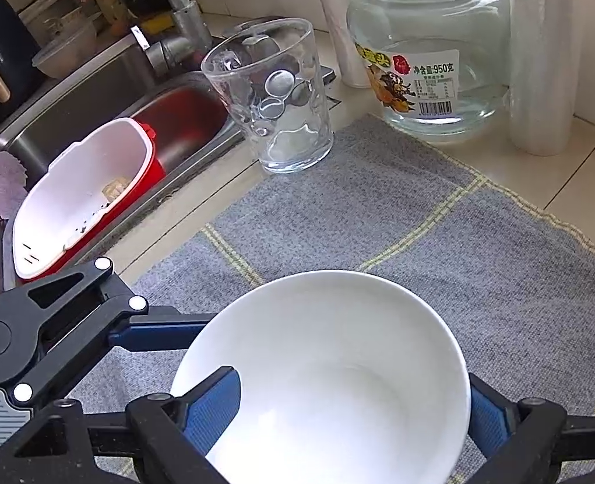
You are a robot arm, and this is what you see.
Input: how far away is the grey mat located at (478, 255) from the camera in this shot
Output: about 0.23 m
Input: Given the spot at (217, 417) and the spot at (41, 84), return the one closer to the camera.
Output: the spot at (217, 417)
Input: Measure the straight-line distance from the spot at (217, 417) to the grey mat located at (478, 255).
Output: about 0.17 m
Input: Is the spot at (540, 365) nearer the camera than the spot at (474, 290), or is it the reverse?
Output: the spot at (540, 365)
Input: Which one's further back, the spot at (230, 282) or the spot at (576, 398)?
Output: the spot at (230, 282)
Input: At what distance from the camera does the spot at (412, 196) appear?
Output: about 0.27 m
